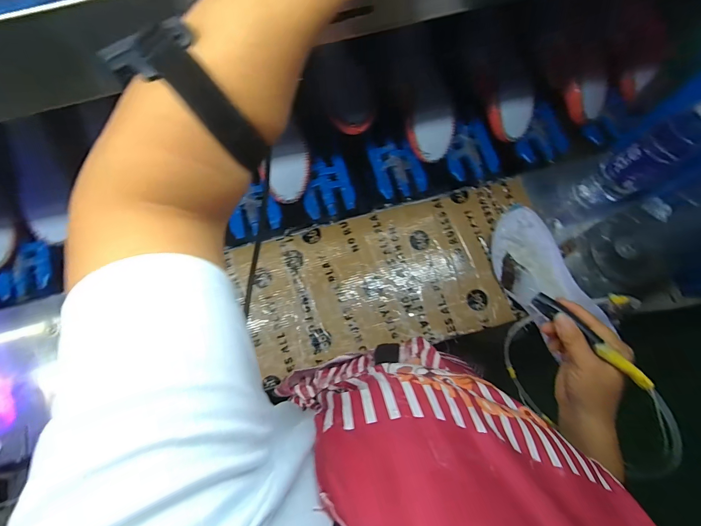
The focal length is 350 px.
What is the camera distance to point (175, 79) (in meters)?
0.18

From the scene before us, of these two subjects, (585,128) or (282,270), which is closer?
(282,270)

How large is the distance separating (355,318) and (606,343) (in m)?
0.33

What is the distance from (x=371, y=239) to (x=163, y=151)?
0.43 m

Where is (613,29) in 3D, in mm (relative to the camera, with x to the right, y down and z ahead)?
(506, -449, 668)

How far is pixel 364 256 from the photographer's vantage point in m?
0.58

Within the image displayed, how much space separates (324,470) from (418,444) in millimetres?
61

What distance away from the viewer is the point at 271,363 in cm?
54.3

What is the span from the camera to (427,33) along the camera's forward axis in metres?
0.65

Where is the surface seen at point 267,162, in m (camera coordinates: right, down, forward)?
(-0.155, -0.186, 0.647)

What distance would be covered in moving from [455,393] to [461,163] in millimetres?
513

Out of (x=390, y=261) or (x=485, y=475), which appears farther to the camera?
(x=390, y=261)

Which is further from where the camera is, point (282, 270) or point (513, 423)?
point (282, 270)

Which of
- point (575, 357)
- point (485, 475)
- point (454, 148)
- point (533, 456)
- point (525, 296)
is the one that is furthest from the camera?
point (454, 148)

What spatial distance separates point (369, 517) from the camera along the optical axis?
0.540 ft

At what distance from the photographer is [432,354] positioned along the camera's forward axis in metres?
0.44

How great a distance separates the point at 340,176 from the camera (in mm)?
675

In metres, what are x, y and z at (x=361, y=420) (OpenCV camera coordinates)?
(0.008, 0.109, 0.241)

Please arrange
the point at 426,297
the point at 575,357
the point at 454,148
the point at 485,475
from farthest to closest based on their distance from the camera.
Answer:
1. the point at 454,148
2. the point at 426,297
3. the point at 575,357
4. the point at 485,475

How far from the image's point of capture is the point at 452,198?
611 mm

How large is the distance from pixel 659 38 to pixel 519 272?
608mm

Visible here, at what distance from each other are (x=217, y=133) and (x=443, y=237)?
46.7 centimetres

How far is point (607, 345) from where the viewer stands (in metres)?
0.35
